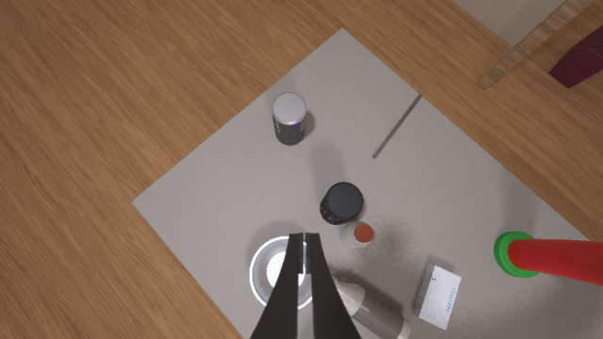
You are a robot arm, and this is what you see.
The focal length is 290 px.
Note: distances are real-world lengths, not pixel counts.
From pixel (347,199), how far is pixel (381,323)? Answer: 22.8 cm
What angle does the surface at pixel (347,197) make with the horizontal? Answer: 0°
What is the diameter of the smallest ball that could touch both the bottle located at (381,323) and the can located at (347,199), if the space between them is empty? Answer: 9.6 cm
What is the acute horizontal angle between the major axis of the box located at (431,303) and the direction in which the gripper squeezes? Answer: 65°
